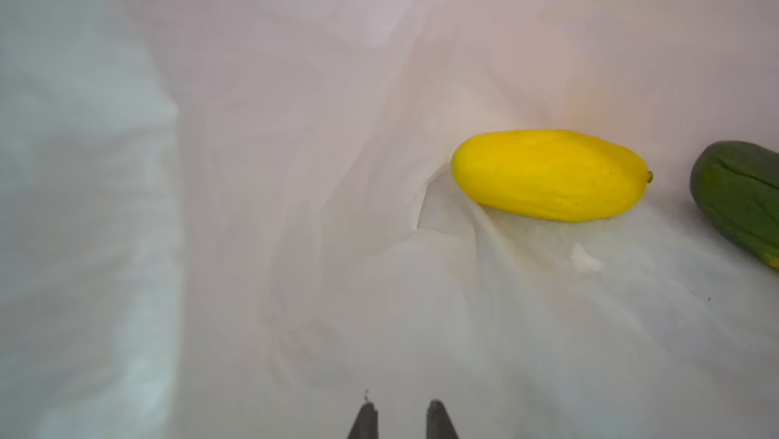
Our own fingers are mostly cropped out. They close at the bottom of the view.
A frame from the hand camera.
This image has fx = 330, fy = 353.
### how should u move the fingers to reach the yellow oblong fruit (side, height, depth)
8.8 cm right; 2.8 cm up; 12.3 cm forward.

